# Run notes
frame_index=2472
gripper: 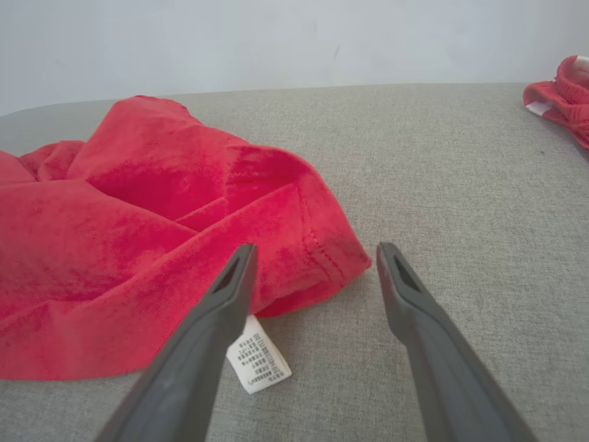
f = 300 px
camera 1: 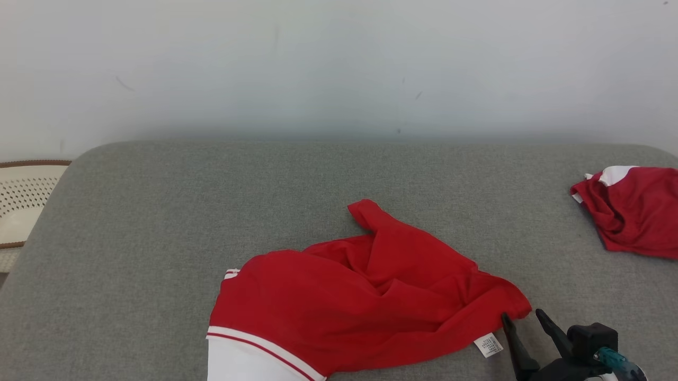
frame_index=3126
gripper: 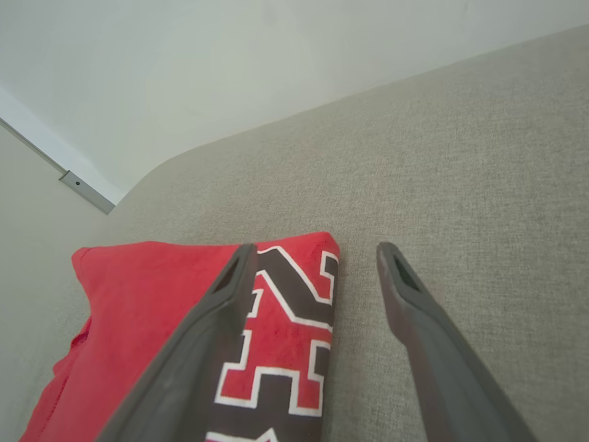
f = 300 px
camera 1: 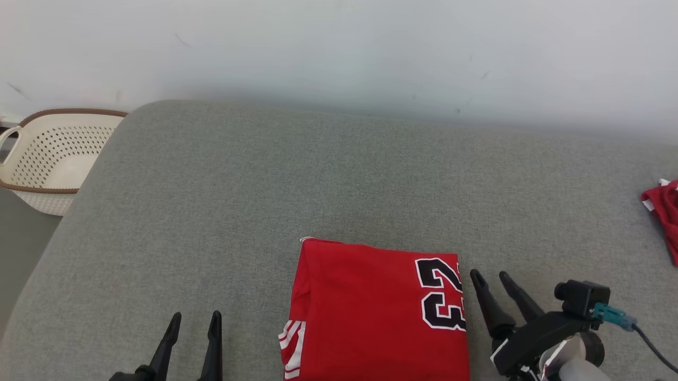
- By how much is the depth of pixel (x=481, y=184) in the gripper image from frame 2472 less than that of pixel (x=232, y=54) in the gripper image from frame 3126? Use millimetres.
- 332 mm.
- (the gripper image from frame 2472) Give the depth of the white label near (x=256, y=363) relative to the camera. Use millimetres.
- 120 mm.
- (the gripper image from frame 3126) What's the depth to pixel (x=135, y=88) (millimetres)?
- 645 mm.
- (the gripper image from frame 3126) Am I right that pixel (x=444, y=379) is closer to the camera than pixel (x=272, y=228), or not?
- Yes.
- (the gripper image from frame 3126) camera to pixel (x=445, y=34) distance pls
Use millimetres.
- 363 mm.
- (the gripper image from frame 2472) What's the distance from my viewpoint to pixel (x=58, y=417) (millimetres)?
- 133 mm.
